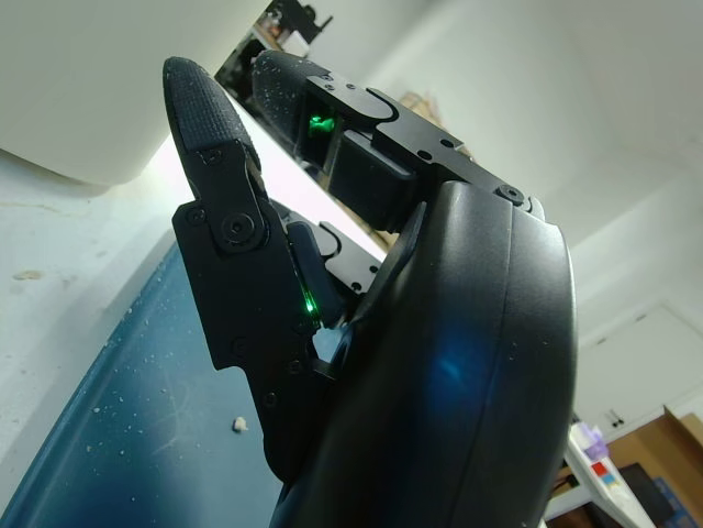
- viewer distance to the spot at pixel (238, 262): 72 mm
- the spot at pixel (233, 156) distance to camera: 75 mm
- depth at the spot at pixel (276, 272): 72 mm
- viewer distance to the spot at pixel (226, 202): 73 mm
- Distance (the spot at pixel (226, 202), the spot at pixel (276, 272)): 19 mm
